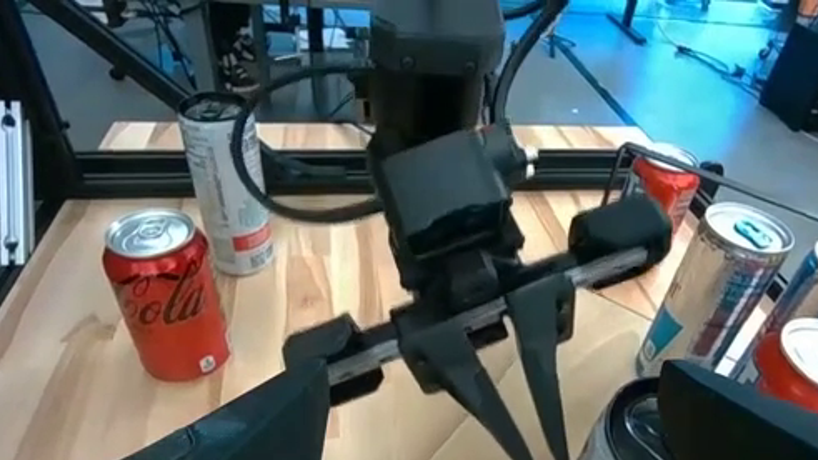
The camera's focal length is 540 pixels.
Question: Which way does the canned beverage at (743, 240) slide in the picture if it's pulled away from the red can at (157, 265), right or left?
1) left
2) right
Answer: 2) right

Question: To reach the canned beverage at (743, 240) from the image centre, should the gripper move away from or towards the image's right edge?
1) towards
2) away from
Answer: 1) towards

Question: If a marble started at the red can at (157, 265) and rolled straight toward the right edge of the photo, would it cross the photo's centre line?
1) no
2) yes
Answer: 2) yes

